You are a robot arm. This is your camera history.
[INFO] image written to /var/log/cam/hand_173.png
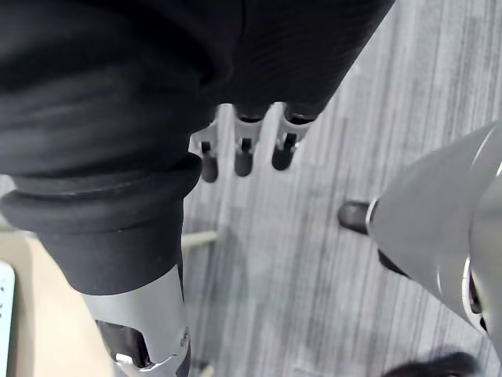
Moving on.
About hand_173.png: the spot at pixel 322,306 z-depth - 571mm.
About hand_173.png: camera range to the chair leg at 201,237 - 677mm.
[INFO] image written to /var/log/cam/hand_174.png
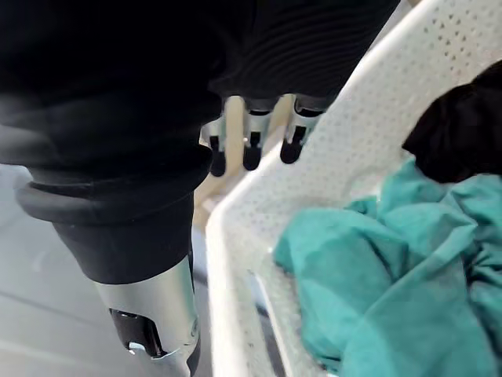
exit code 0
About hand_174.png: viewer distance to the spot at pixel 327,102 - 99mm.
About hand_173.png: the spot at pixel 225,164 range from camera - 669mm.
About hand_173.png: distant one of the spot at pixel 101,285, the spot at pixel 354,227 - The spot at pixel 354,227.
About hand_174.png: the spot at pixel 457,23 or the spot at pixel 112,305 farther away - The spot at pixel 457,23.
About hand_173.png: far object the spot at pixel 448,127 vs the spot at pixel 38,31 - The spot at pixel 448,127.
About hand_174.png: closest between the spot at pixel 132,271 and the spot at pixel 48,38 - The spot at pixel 48,38.
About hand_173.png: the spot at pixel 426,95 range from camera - 534mm.
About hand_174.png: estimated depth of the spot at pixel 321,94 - 82mm.
